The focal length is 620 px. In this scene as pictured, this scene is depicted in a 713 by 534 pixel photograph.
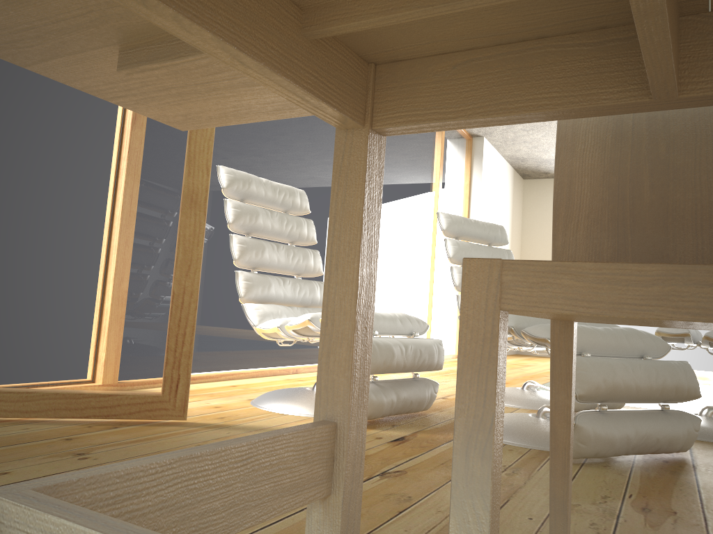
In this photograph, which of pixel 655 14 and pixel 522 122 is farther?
pixel 522 122

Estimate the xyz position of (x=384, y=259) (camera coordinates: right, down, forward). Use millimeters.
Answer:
(217, 83, 4873)

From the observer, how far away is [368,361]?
0.84 m

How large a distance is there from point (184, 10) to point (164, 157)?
4.84 ft

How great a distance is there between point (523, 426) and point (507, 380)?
230 centimetres

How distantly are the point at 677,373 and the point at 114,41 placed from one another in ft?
5.97

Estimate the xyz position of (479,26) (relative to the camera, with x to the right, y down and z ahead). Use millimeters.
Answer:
(144, -261, 723)

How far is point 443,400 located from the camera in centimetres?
295

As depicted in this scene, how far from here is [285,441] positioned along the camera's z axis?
71 cm

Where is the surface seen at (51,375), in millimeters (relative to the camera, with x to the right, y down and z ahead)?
(-892, 373, 1807)

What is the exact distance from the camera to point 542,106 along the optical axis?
730 mm

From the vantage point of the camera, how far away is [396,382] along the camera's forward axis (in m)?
2.28

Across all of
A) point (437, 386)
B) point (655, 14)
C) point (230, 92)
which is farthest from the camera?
point (437, 386)

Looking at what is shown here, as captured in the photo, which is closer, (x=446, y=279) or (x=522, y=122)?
(x=522, y=122)

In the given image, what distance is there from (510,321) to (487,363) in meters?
1.45

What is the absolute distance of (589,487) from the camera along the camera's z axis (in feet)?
4.90

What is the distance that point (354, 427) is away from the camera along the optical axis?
811mm

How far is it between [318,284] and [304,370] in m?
1.15

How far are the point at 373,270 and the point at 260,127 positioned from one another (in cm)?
268

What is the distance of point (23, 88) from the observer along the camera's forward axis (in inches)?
72.6

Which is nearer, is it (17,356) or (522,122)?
(522,122)

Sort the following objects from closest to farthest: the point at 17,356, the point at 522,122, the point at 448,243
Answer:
the point at 522,122, the point at 17,356, the point at 448,243

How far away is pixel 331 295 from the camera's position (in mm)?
833
